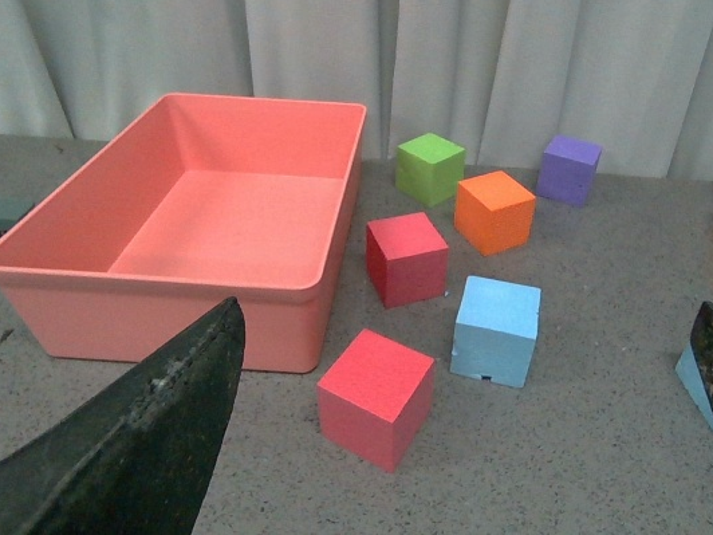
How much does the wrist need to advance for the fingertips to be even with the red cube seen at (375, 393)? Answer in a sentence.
That'd be 16.9cm.

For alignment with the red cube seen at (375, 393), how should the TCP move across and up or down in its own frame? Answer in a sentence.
It's 3.5cm left and 20.7cm down in the gripper's frame.

